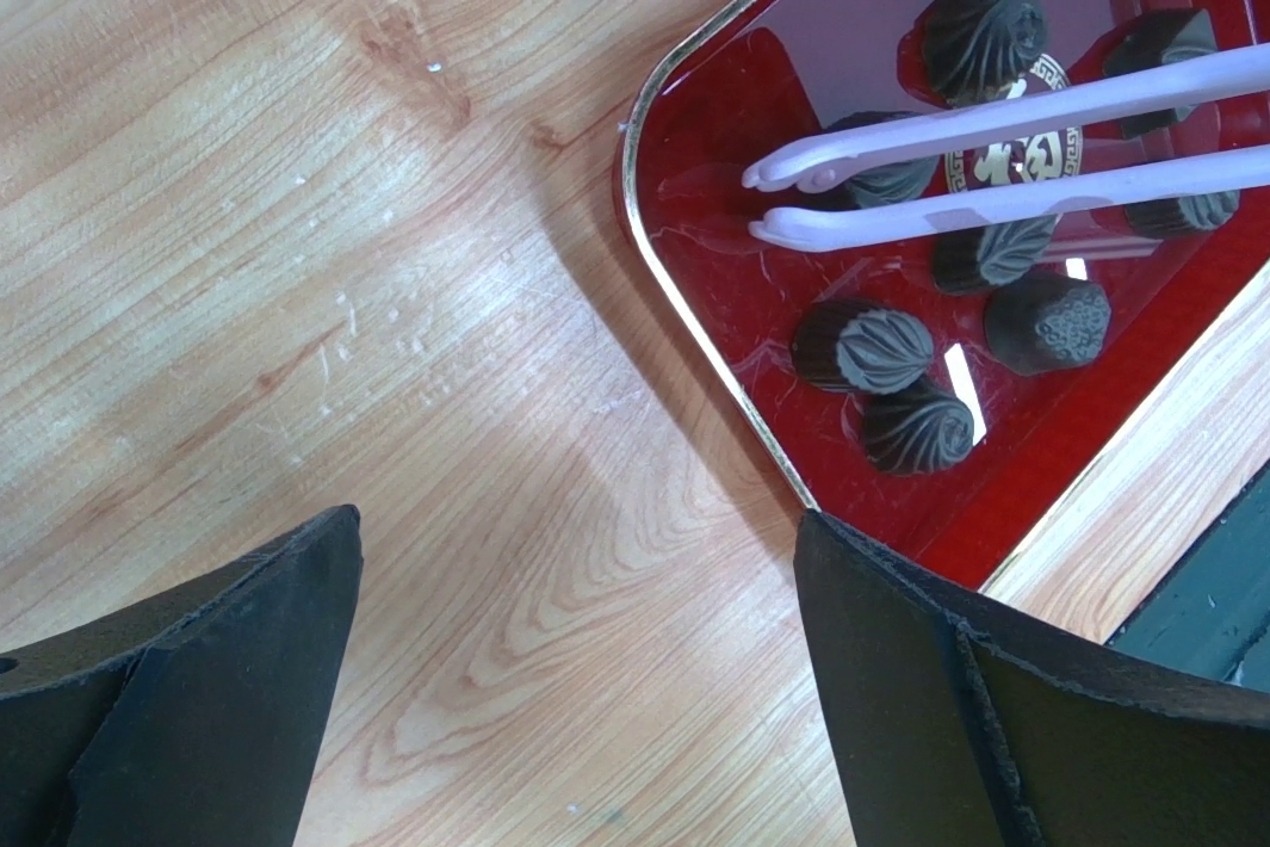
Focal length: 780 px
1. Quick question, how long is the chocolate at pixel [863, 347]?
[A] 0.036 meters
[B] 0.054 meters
A
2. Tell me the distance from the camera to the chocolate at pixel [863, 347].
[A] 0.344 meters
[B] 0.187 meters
B
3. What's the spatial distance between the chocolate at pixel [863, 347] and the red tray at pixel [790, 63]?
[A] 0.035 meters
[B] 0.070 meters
B
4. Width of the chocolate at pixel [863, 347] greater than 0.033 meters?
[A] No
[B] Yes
A
